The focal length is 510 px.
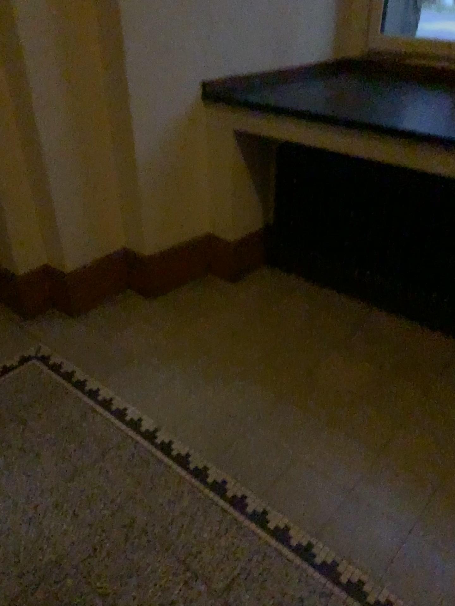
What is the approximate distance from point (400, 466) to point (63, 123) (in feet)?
5.92

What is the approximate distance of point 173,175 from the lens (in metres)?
2.36

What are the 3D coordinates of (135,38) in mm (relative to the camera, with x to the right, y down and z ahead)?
(-357, -1009, 1974)

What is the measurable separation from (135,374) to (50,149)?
969 millimetres

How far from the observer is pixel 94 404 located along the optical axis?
1.90 metres

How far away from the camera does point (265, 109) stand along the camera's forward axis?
232cm

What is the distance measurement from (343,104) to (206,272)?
3.79 ft

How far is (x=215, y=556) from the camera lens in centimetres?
140

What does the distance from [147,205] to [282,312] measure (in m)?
0.81

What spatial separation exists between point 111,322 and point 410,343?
1348 mm

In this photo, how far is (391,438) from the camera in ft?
5.77

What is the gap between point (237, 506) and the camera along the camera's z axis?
153 cm

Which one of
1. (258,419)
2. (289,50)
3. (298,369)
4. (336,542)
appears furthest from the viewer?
(289,50)

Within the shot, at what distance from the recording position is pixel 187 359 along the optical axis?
83.4 inches

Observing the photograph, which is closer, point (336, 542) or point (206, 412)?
point (336, 542)

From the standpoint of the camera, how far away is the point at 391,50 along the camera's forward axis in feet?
9.15

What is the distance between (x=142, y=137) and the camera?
7.19 ft

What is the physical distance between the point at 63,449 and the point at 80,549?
0.38 m

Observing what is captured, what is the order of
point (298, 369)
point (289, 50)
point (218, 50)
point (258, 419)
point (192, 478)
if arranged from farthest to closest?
point (289, 50) > point (218, 50) > point (298, 369) > point (258, 419) > point (192, 478)

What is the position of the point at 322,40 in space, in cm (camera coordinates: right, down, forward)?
(50, -135, 267)

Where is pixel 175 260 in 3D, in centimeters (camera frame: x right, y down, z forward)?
(-26, -18, 257)

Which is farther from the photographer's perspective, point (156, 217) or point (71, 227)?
point (156, 217)

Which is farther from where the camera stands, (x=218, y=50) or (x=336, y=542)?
(x=218, y=50)
